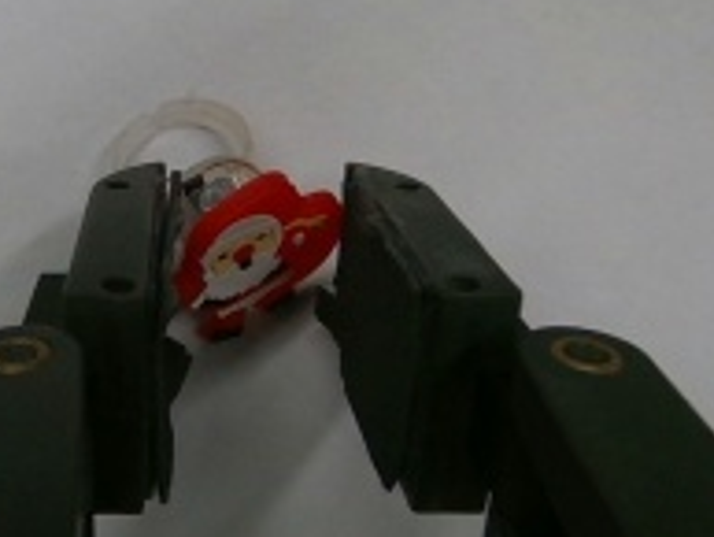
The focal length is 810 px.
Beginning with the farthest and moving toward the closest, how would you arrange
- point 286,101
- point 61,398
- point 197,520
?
point 286,101 > point 197,520 > point 61,398

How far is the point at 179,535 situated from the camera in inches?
3.94

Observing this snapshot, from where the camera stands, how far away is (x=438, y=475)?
0.254 ft

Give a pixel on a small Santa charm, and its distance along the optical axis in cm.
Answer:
(253, 249), 8.8 cm

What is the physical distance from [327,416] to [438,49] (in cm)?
6.1

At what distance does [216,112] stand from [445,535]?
0.067 m

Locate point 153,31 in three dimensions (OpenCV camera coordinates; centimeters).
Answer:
(-3.2, -3.7, 12.1)

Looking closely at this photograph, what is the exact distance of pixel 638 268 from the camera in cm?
12.7

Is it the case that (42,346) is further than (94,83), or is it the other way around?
(94,83)

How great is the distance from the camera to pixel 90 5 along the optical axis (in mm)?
120

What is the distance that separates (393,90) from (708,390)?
0.062 metres

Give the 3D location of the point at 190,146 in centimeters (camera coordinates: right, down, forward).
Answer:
(-2.5, -1.8, 11.7)

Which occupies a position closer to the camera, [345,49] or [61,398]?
[61,398]

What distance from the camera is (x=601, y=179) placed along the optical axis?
13.1 cm

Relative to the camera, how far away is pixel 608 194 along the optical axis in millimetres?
130

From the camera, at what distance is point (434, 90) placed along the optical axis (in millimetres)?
129

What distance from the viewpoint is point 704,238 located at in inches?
5.17

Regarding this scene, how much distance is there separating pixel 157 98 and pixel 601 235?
0.069 m
